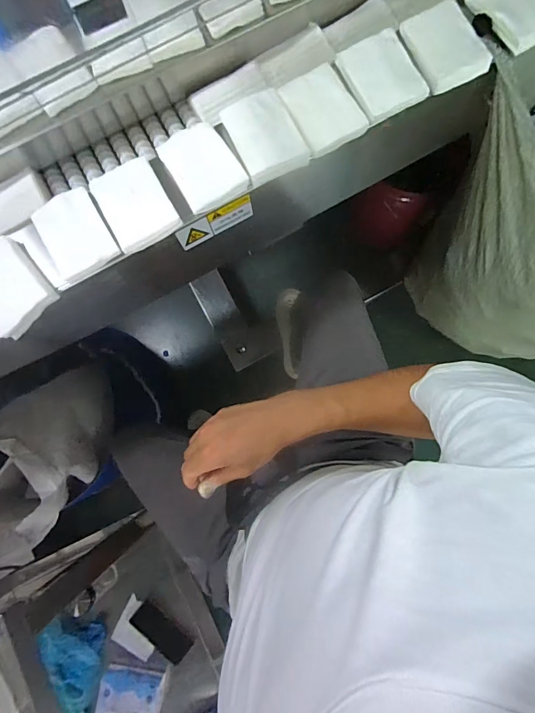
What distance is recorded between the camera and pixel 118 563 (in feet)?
3.09

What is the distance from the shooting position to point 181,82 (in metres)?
0.54

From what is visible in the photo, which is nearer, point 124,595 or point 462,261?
point 462,261

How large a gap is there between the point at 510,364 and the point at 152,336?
1.39 metres

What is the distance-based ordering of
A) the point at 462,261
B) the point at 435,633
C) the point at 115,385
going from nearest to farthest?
the point at 435,633, the point at 462,261, the point at 115,385

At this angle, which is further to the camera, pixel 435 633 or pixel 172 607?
pixel 172 607

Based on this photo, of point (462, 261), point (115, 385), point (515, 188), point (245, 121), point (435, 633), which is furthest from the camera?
point (115, 385)

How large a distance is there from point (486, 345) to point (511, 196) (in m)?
0.55

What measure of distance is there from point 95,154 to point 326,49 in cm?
35.3

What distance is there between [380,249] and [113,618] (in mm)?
1262

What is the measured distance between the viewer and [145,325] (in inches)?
52.87

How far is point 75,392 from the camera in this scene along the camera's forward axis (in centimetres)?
82.5

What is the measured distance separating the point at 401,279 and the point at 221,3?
3.102 feet

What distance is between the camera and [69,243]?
1.487 ft

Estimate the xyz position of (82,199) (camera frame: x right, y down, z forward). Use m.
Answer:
(-0.215, -0.183, 0.435)

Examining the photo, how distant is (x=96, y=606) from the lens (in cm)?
90.9

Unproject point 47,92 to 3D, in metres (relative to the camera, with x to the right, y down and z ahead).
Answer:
(-0.269, -0.322, 0.456)

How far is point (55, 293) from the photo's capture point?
42.5 centimetres

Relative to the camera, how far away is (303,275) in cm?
118.7

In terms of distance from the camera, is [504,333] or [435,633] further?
[504,333]

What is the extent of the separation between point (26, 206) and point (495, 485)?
0.60 meters

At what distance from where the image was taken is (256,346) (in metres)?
1.24

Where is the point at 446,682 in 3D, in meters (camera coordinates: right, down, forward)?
(0.082, 0.149, 0.172)
